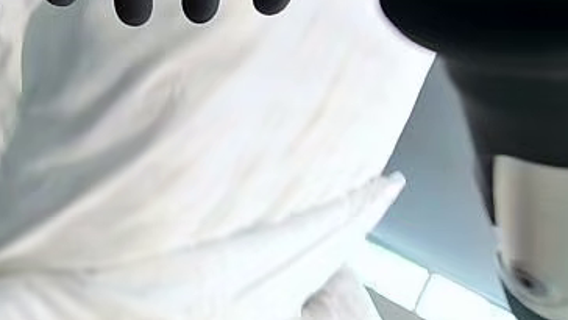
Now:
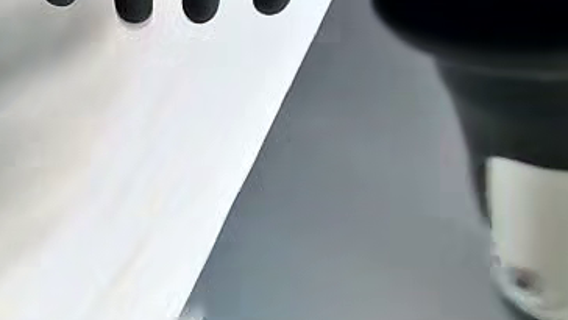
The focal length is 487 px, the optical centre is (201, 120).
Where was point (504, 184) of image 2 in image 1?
on the gripper
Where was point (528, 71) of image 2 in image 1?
on the gripper
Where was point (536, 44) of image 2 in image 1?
on the gripper
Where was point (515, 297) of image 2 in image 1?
on the gripper
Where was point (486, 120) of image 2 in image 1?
on the gripper
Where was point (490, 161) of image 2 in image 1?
on the gripper
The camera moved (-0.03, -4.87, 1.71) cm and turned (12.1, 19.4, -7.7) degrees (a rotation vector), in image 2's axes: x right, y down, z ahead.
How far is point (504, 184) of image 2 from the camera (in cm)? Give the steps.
Same point in image 1: it moves with the camera, so can't triangulate
Depth: about 9.9 cm
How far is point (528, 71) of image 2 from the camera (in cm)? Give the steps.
Same point in image 1: it moves with the camera, so can't triangulate
Depth: about 7.0 cm
